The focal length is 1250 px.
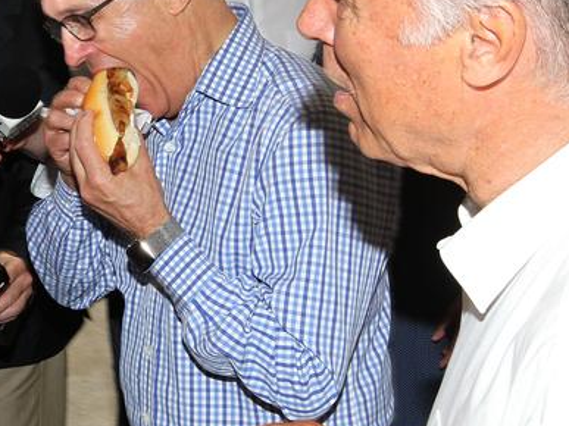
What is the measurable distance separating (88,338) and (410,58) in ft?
13.0

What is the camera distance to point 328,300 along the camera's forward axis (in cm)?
219

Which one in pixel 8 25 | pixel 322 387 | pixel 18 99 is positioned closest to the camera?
pixel 322 387

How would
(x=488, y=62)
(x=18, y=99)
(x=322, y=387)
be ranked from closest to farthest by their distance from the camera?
1. (x=488, y=62)
2. (x=322, y=387)
3. (x=18, y=99)

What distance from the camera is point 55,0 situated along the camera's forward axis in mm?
2458

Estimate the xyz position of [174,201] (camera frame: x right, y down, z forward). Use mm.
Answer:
(-217, -22, 2450)

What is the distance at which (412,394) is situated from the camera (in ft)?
10.4

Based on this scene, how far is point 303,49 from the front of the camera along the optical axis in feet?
13.2

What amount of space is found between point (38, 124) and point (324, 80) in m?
0.94

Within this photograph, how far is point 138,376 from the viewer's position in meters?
2.46

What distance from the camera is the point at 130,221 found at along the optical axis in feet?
7.38

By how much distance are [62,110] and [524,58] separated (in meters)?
1.34

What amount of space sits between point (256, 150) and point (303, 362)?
0.40m

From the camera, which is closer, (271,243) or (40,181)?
(271,243)

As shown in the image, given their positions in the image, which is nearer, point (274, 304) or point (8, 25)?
point (274, 304)

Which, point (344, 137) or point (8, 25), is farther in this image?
point (8, 25)

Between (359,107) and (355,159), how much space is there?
0.60 meters

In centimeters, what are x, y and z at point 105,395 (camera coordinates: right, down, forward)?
(-71, 72, 491)

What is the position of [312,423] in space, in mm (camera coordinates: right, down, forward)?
(43, 326, 1927)

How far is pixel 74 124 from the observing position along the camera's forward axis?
2349 mm

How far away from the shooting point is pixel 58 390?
3.84 meters

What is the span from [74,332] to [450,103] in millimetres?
2235

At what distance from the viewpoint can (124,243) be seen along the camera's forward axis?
8.76 ft
